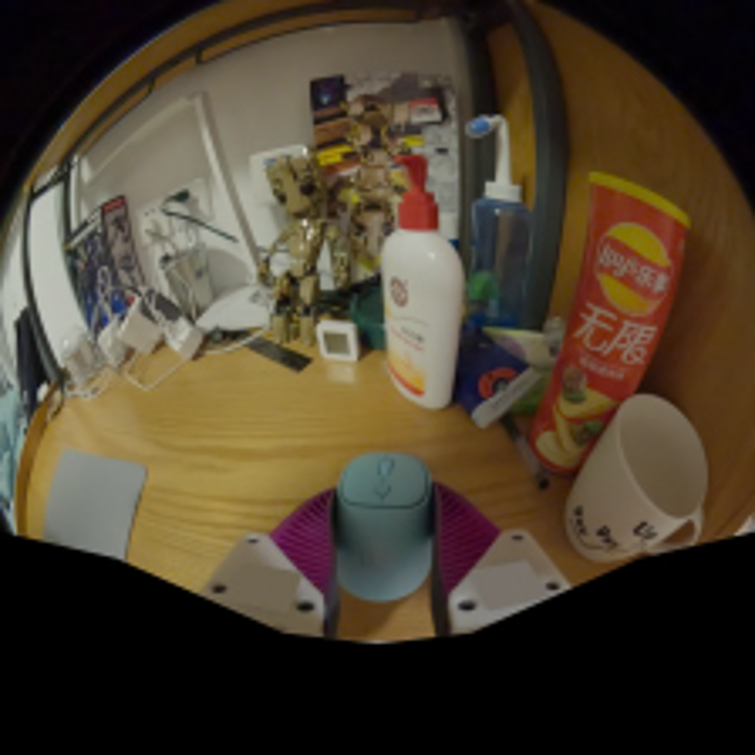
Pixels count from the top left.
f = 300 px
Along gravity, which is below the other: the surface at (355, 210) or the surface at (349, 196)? surface at (355, 210)
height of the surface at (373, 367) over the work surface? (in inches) 0.0
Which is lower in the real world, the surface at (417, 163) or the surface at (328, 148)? surface at (417, 163)
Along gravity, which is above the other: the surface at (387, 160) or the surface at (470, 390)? surface at (387, 160)
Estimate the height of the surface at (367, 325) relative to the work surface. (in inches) 1.3
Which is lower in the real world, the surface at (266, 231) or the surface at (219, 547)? surface at (219, 547)
